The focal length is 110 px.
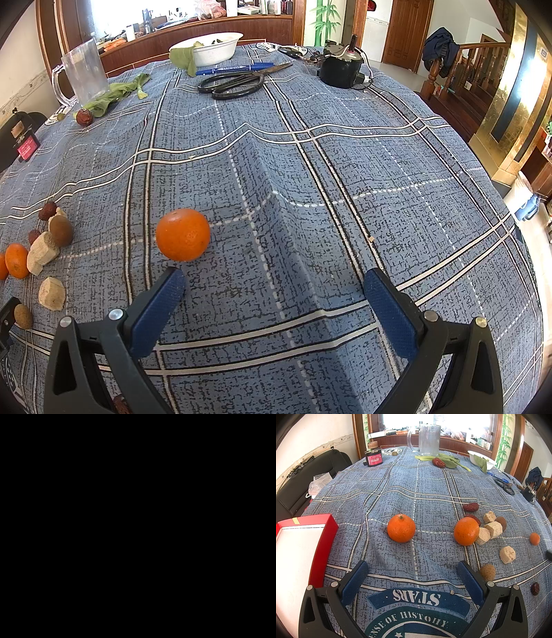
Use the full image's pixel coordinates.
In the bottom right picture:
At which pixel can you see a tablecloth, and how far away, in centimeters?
(414, 486), 20.3 centimeters

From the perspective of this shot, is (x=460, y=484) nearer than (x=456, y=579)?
No

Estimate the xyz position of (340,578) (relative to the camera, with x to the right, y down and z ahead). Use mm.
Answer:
(-88, 58, 96)

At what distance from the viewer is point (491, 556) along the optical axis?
0.116 metres

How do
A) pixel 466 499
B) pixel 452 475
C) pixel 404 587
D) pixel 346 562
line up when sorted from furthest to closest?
pixel 452 475
pixel 466 499
pixel 346 562
pixel 404 587

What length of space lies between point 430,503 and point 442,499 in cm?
2.5

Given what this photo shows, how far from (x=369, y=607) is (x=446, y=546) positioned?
0.371 ft

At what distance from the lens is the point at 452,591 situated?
0.081 metres

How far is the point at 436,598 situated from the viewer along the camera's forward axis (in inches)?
3.05

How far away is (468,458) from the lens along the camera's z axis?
417 millimetres

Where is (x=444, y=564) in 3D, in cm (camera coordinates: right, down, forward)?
(3.6, 3.8, 11.3)

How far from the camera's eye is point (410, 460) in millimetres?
320

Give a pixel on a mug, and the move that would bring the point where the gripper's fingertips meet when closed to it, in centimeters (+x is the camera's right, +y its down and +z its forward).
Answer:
(429, 440), offset (5.7, -35.7, 14.3)

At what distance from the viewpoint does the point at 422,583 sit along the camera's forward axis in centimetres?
9.0

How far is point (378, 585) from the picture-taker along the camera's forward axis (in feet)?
0.318

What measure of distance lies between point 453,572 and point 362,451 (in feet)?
5.199

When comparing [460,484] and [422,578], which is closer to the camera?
[422,578]

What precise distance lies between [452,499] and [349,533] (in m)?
0.186

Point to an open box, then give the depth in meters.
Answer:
(322,552), 0.099 meters

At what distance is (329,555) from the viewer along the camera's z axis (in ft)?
0.372

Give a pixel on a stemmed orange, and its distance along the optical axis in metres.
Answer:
(401,528), 0.111 metres
